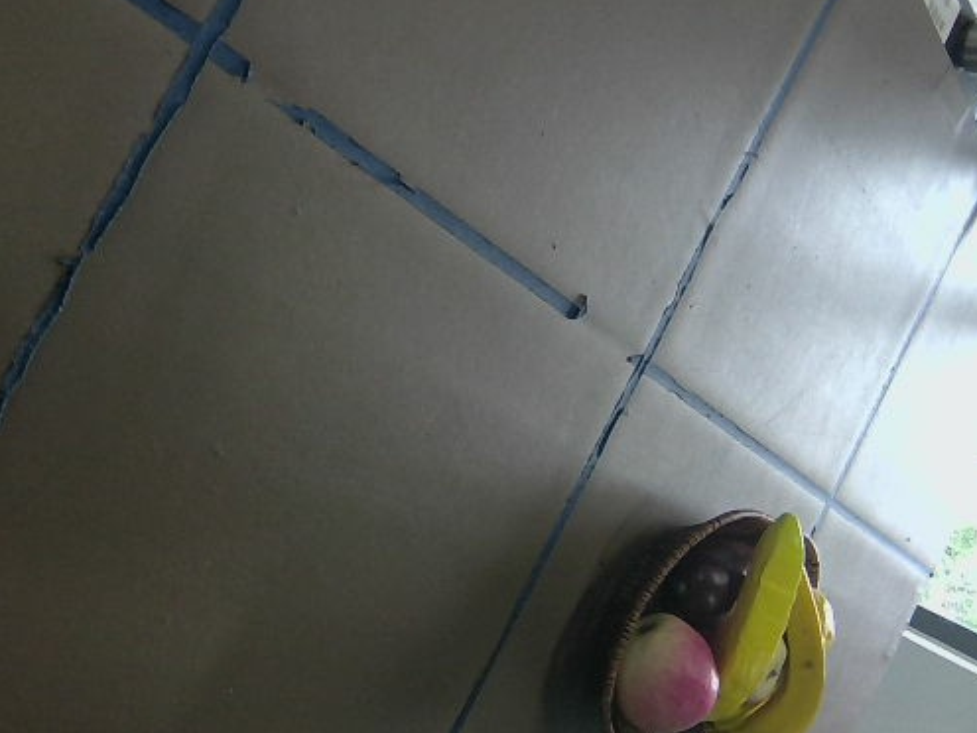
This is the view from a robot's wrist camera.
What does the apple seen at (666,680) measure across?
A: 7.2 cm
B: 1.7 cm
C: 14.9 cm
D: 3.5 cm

A

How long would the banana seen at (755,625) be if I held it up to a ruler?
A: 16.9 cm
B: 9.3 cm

A

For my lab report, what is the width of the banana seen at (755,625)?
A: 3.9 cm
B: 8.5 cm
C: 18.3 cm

A

